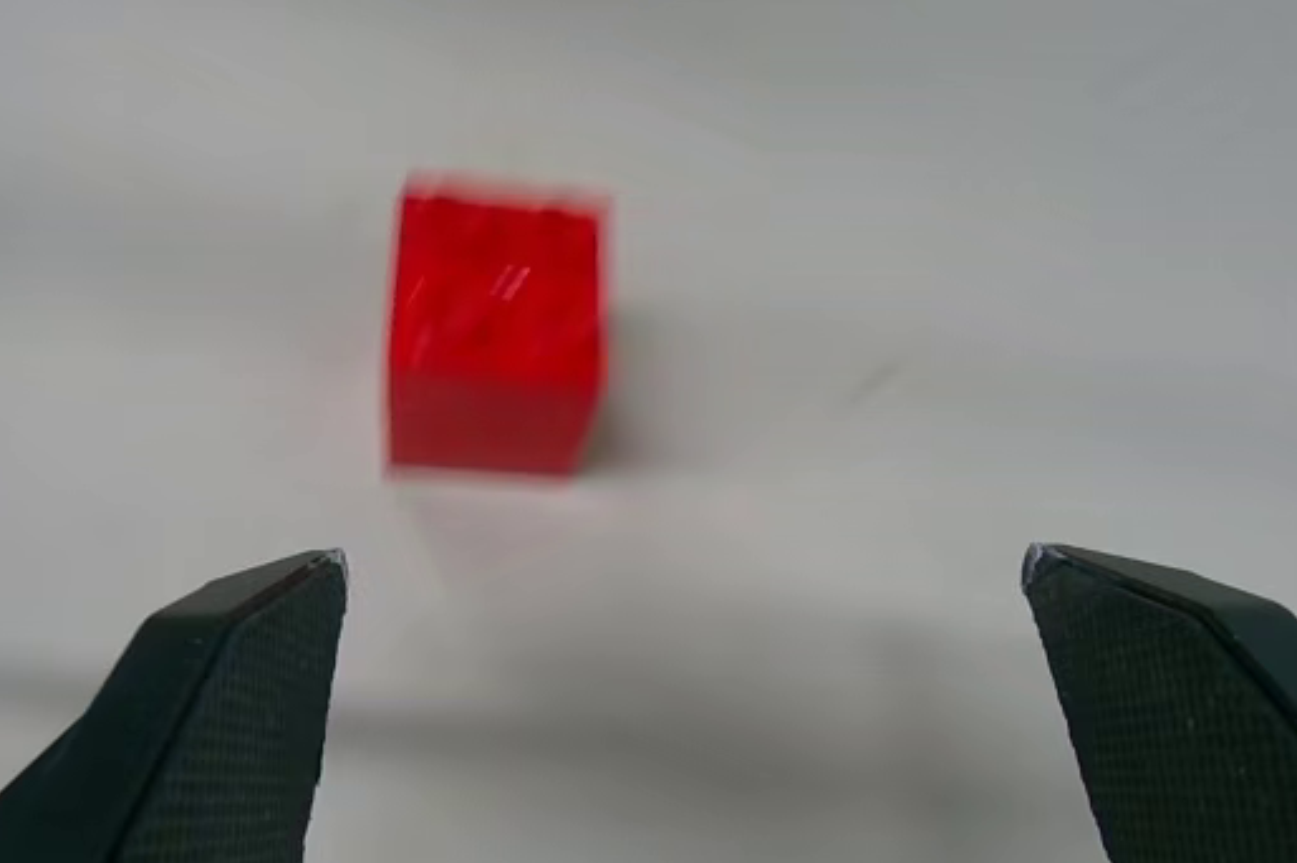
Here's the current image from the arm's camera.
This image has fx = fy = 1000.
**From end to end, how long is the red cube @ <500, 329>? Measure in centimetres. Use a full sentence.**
The longest visible dimension of the red cube @ <500, 329> is 4.3 cm.

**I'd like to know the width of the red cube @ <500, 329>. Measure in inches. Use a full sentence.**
Side to side, the width of the red cube @ <500, 329> is about 1.2 in.

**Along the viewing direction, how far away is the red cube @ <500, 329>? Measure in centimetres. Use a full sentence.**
From where the picture was taken, the red cube @ <500, 329> is about 14.1 cm away.

